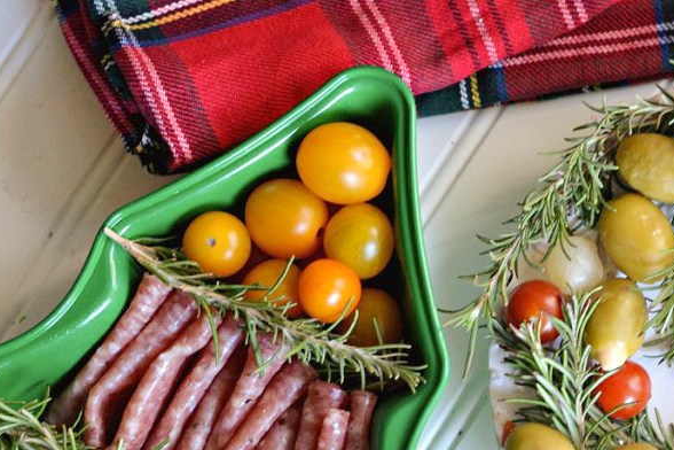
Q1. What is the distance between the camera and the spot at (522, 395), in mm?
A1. About 614 mm

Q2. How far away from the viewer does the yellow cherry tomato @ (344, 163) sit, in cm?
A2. About 58.4 cm

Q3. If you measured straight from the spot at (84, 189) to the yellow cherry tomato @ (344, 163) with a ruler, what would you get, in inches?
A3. About 5.0 in

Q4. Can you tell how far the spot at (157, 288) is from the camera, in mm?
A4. About 581 mm

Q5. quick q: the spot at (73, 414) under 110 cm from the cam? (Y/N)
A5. Y

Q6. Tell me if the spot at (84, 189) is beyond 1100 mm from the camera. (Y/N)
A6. N

